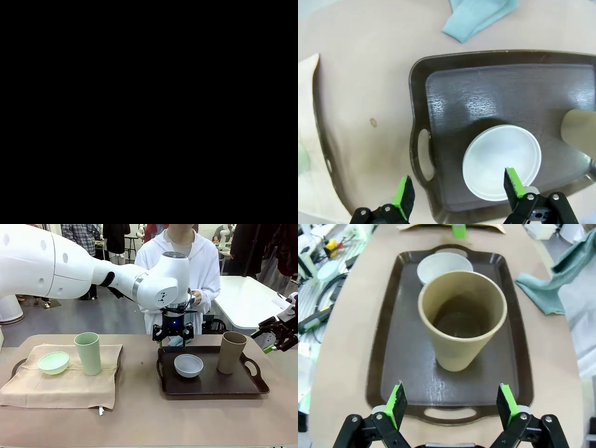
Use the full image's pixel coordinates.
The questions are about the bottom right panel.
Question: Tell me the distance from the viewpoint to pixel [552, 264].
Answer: 172.2 cm

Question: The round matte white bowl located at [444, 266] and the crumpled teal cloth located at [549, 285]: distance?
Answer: 24.5 cm

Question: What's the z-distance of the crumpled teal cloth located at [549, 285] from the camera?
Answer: 32.2 cm

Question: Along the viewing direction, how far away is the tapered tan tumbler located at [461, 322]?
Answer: 26.0 cm

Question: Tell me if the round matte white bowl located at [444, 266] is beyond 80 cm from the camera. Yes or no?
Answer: no

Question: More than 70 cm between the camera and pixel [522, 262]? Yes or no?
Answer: no

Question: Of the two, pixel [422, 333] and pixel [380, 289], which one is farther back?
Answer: pixel [380, 289]

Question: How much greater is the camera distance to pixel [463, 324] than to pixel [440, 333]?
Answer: 11.8 cm

